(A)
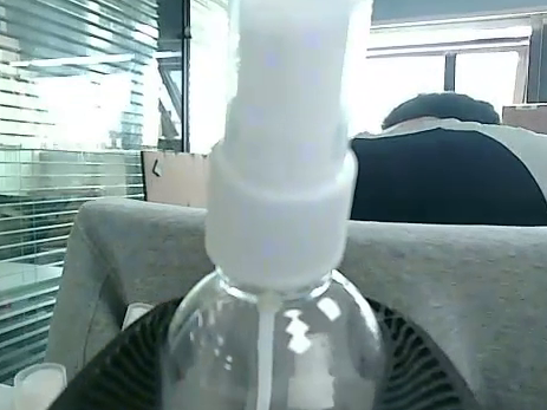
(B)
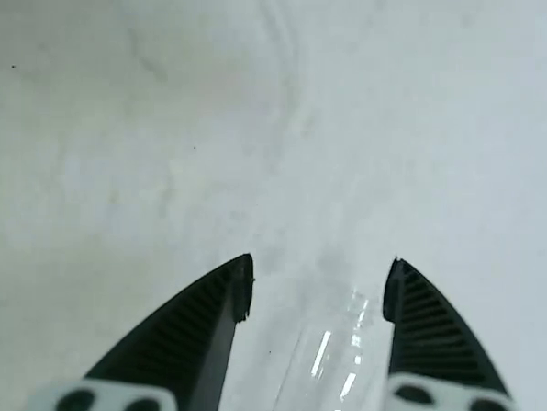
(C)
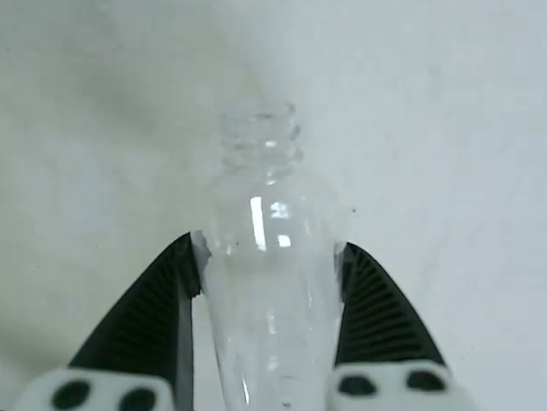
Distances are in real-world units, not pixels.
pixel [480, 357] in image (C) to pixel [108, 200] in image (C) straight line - 18.8 cm
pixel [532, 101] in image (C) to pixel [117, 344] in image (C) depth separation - 4.4 cm
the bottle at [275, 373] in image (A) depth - 9.8 cm
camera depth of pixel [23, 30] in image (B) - 18.4 cm
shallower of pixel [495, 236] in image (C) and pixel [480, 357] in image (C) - pixel [495, 236] in image (C)
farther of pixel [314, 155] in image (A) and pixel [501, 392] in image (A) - pixel [501, 392] in image (A)
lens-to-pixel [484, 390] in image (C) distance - 20.8 cm
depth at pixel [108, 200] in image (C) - 17.5 cm
